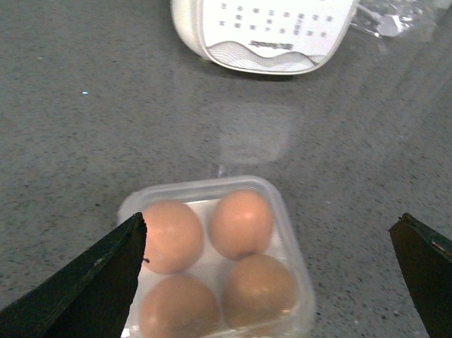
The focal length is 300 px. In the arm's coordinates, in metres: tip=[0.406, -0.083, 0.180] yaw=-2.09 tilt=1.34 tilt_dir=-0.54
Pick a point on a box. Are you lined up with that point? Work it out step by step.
Box: pixel (215, 264)
Where the gripper would land if lowered straight down: (242, 307)
Offset right in the image ≈ -0.015 m
Offset up in the image ≈ 0.032 m
Image right, in the arm's axes = (cos(yaw), sin(yaw)) = (cos(-2.09), sin(-2.09)) = (-0.496, -0.868)
Image up, in the arm's axes = (-sin(yaw), cos(yaw)) = (0.868, -0.496)
Move = offset right × image right + offset up × image up = -0.015 × (-0.496, -0.868) + 0.032 × (0.868, -0.496) = (0.035, -0.003) m
Goal = tip + move = (0.406, -0.083) + (0.035, -0.003) = (0.441, -0.086) m
Length of the move = √(0.035² + (-0.003)²) = 0.035 m
Lined up (within 0.02 m)? 0.035 ≥ 0.02, so no
